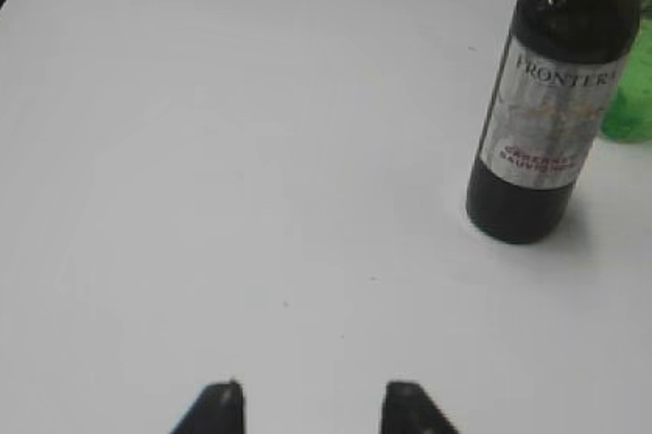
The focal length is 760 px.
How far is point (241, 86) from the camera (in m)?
0.569
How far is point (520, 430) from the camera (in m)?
0.373
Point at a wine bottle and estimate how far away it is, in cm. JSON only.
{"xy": [576, 19], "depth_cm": 35.0}
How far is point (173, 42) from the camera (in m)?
0.608
